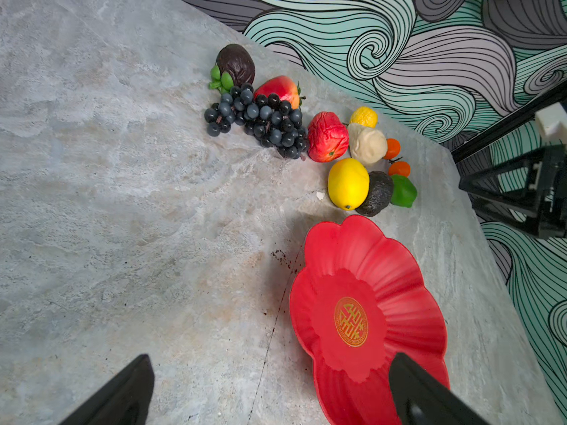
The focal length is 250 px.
If you push the dark round fruit seen at (209, 114) sideways from its left side, as seen from the camera, does it move toward the gripper or away from the gripper? Return JSON.
=> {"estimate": "toward the gripper"}
Starting at the dark round fruit seen at (209, 114) in the picture, which horizontal direction leads toward the gold sign, left or right? Return JSON.
=> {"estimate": "right"}
Would the gold sign have a bigger row number than the avocado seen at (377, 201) in an image array where row 0 is the top? Return JSON.
=> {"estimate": "yes"}
If the gold sign were removed, would the number of items to the right of the gripper, from the camera's view, go down? Return JSON.
=> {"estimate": "yes"}
If the next step is grabbing the avocado, which way, left or right in the camera image, should the gripper head? Return JSON.
=> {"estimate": "right"}
Suppose someone pokes the avocado so it slides right in the picture; does it go toward the centre or away from the centre of the frame? Return JSON.
=> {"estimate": "away from the centre"}
